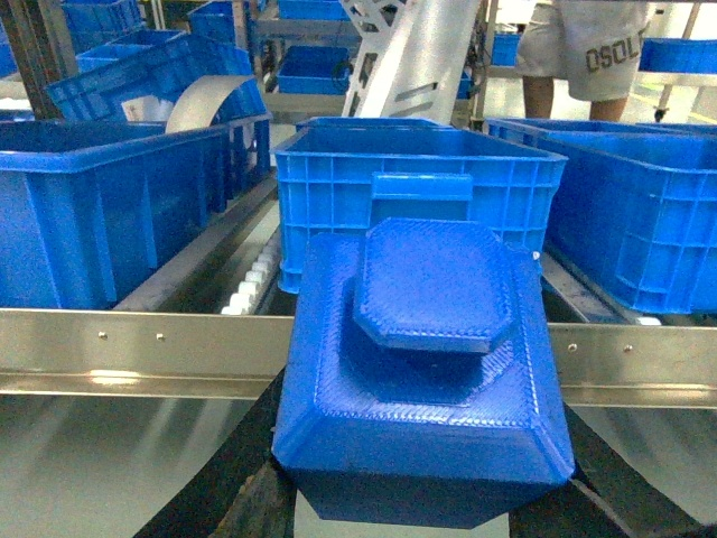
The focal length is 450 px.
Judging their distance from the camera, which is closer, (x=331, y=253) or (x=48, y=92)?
(x=331, y=253)

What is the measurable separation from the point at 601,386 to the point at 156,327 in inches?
18.85

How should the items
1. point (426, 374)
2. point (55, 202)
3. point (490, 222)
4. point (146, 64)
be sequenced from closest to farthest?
1. point (426, 374)
2. point (55, 202)
3. point (490, 222)
4. point (146, 64)

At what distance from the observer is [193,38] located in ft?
2.821

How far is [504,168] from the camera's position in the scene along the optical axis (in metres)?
0.486

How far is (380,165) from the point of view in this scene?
0.470m

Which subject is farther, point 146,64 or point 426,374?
point 146,64

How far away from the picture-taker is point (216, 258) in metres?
0.647

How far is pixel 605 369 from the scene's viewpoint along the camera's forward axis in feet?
1.607

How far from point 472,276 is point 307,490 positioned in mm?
43

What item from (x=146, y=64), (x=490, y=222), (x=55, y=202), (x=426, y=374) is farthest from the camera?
(x=146, y=64)

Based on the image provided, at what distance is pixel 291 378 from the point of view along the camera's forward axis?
67mm

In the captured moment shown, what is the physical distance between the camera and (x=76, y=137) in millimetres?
832

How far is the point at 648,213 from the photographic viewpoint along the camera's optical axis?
1.605 ft

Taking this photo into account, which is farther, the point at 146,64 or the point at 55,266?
the point at 146,64

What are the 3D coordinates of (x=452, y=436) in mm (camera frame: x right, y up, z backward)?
(11, -22, -62)

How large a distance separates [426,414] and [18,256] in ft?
1.664

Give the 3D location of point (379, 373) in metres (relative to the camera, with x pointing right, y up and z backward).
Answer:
(0.002, -0.013, -0.065)

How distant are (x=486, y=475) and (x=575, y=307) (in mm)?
476

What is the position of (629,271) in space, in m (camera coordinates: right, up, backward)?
(0.303, 0.010, -0.525)

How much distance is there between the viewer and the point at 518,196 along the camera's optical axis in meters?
0.502

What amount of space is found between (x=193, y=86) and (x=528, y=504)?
3.002ft

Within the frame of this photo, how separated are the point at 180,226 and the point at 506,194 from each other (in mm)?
462
